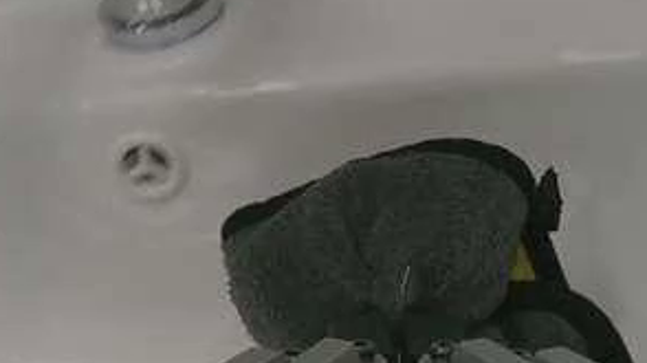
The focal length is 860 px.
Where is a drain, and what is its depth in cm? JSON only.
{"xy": [150, 168], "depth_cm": 32.8}
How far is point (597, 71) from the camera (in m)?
0.299
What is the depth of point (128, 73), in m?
0.340
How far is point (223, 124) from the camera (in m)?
0.322
